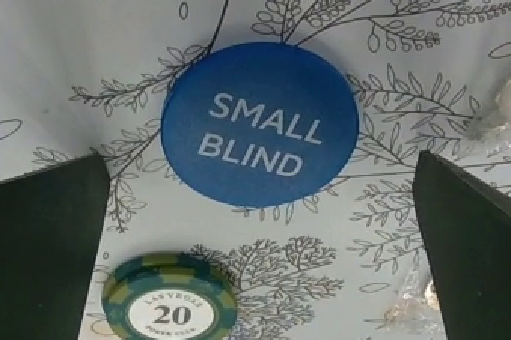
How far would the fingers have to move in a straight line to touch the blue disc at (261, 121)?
14 millimetres.
